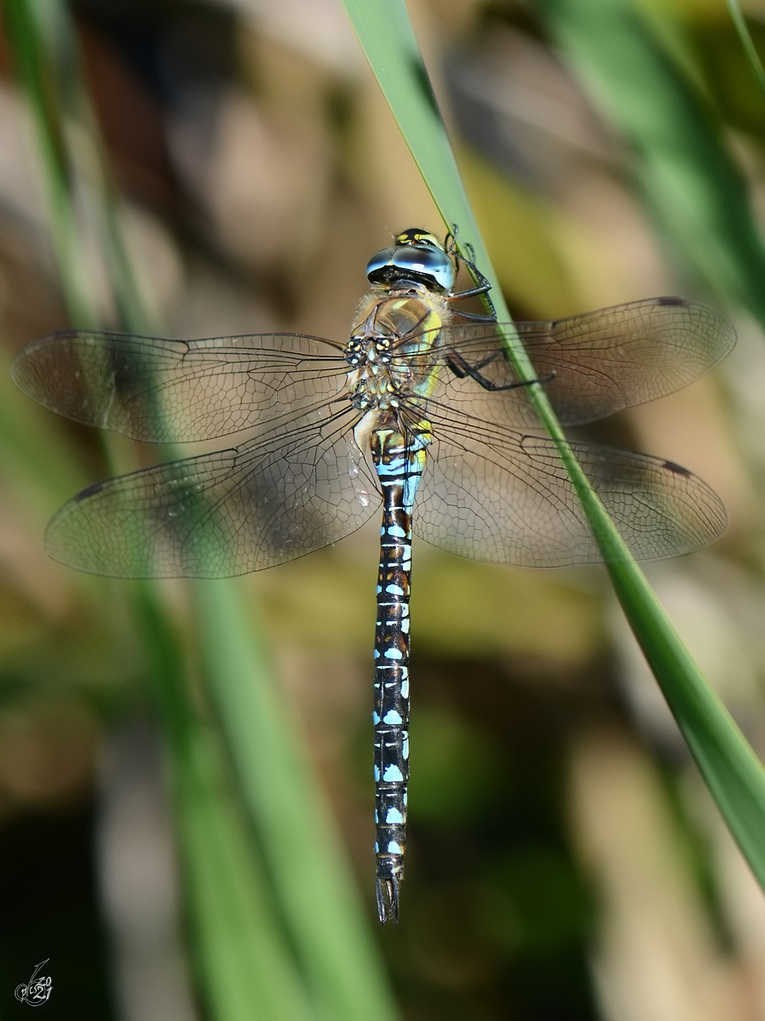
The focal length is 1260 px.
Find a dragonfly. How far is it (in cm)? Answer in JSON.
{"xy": [379, 453], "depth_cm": 12.2}
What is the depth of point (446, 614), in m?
0.139
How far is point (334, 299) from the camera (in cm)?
16.4
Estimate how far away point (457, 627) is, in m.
0.139
